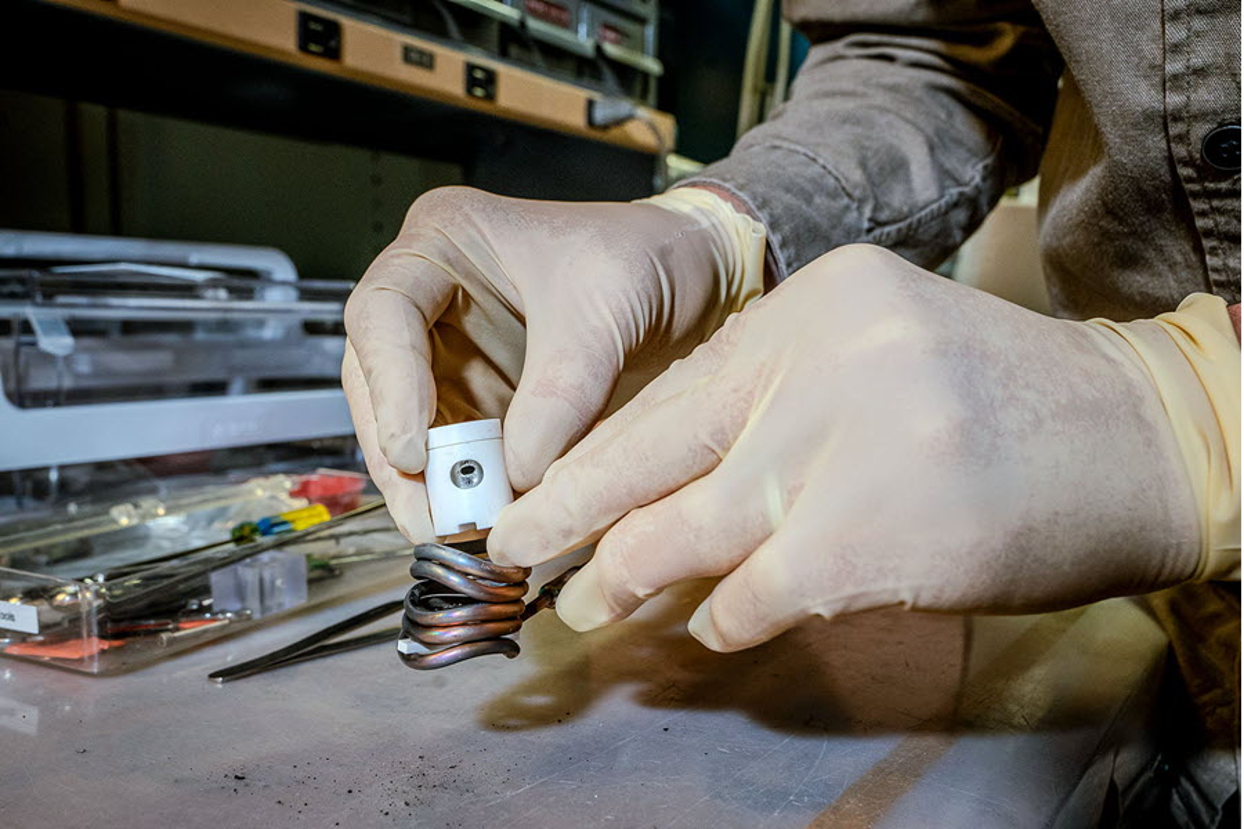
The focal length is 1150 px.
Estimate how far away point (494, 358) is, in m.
0.436
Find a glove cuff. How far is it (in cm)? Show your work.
Location: (1200, 413)
Edges: (1181, 303), (1236, 579)
Size in pixels = sqrt((1236 - 1181)^2 + (579 - 303)^2) = 281 px
Physical size: about 7.6 cm
Distance = focal length * physical size / size in pixels = 1150 * 7.6 / 281 = 31.1 cm
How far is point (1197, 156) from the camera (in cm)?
39.7
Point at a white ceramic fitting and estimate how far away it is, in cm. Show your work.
Location: (466, 475)
Edges: (462, 531), (470, 420)
Size in pixels = sqrt((470 - 462)^2 + (531 - 420)^2) = 111 px
Physical size: about 3.3 cm
Distance = focal length * physical size / size in pixels = 1150 * 3.3 / 111 = 34.2 cm
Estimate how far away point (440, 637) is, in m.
0.321
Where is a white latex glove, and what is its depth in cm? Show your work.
Location: (528, 321)
Edges: (350, 399), (760, 225)
Size in pixels = sqrt((760 - 350)^2 + (399 - 225)^2) = 445 px
Physical size: about 15.8 cm
Distance = focal length * physical size / size in pixels = 1150 * 15.8 / 445 = 40.8 cm
